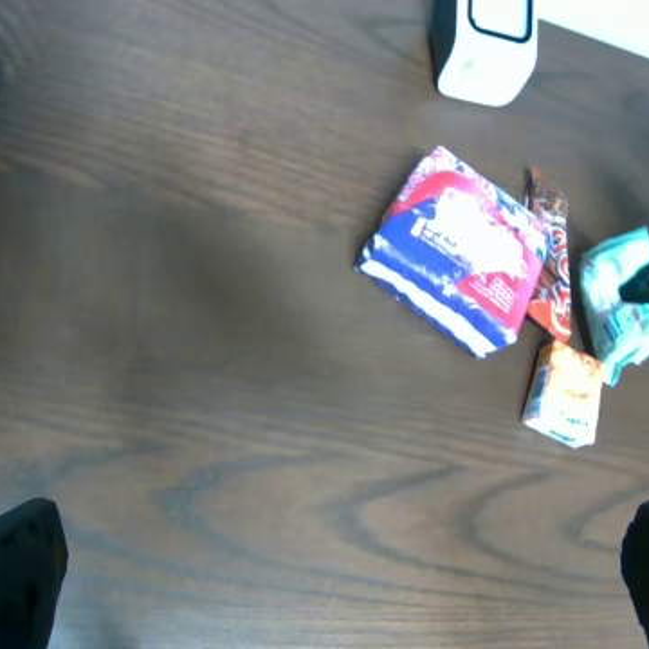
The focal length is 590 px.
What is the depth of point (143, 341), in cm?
39.6
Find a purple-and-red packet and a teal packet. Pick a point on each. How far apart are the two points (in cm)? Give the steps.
Purple-and-red packet: pixel (457, 246), depth ≈ 46.4 cm
Teal packet: pixel (630, 332), depth ≈ 50.1 cm
Gap across the image ≈ 17.1 cm
Depth gap = 50.1 − 46.4 = 3.7 cm
Total distance = √(gap across the image² + depth gap²) = √(17.1² + 3.7²) = 17.5 cm
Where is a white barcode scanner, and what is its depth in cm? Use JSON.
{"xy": [485, 29], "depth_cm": 52.4}
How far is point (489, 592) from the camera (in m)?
0.425
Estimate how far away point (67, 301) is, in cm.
38.7
